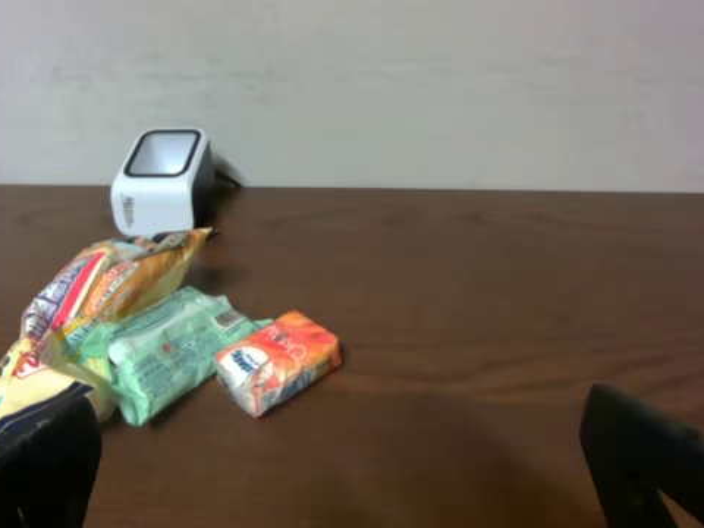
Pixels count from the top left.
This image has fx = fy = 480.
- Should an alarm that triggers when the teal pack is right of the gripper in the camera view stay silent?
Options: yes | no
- yes
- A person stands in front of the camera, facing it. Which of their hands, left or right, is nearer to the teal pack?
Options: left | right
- right
